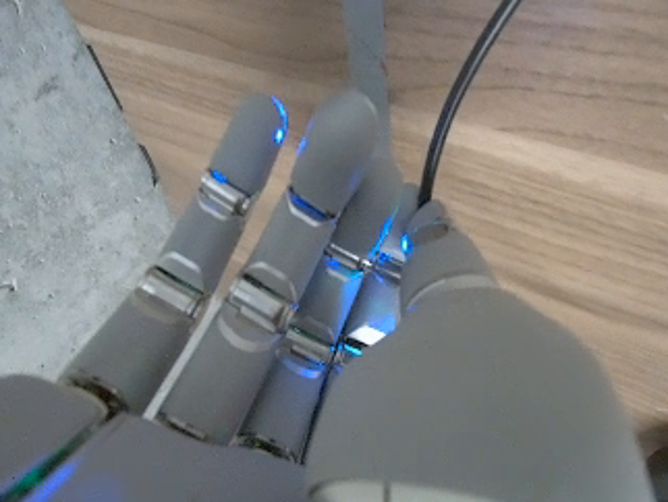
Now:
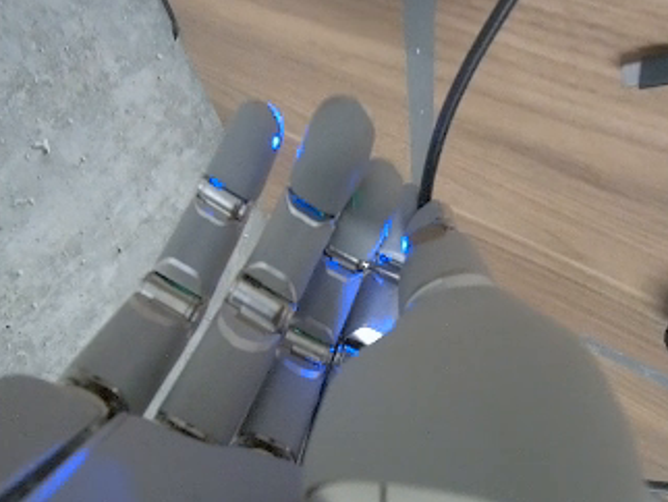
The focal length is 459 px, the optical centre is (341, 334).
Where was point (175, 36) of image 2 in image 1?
[154, 182]
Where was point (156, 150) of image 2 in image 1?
[129, 282]
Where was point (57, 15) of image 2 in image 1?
[38, 168]
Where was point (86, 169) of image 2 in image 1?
[54, 303]
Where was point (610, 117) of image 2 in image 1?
[562, 278]
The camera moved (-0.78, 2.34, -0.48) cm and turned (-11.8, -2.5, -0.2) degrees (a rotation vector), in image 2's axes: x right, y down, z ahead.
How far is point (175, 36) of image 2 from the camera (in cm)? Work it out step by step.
Same point in image 1: (154, 182)
Lens distortion: small, but non-square pixels can throw off triangulation
Depth by eye ≈ 36.8 cm
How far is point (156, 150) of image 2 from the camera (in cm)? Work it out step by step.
Same point in image 1: (129, 282)
Lens distortion: small, but non-square pixels can throw off triangulation
Depth by eye ≈ 40.7 cm
